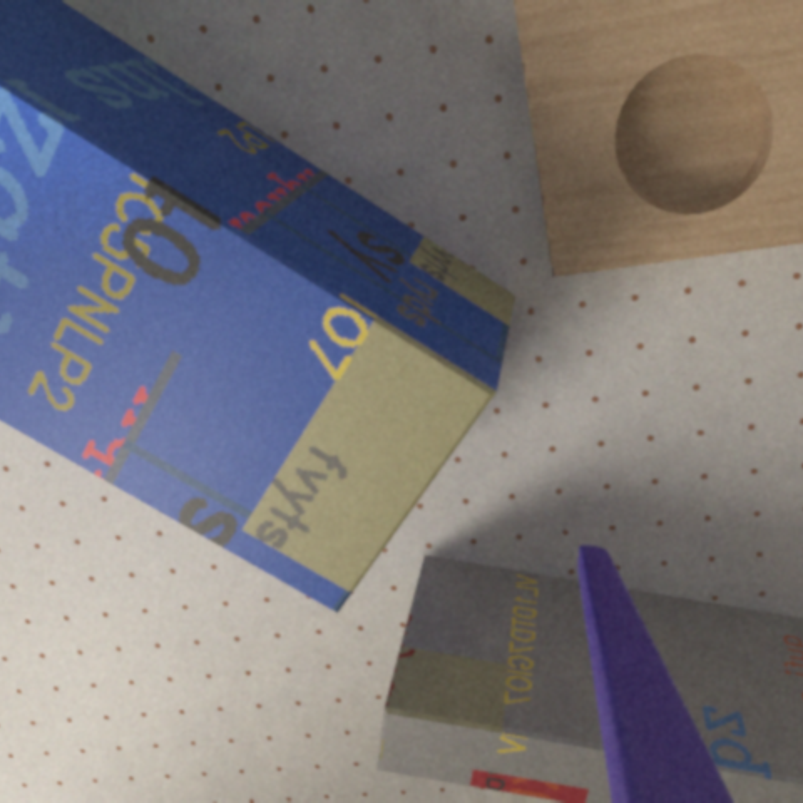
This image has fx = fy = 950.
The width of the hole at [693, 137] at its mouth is 0.029 m.
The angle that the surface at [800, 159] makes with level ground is 0°.
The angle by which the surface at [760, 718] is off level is 90°.
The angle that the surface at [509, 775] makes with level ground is 0°.
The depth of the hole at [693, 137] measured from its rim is 0.009 m.
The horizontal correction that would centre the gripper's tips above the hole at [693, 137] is 0.076 m.
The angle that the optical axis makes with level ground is 64°.
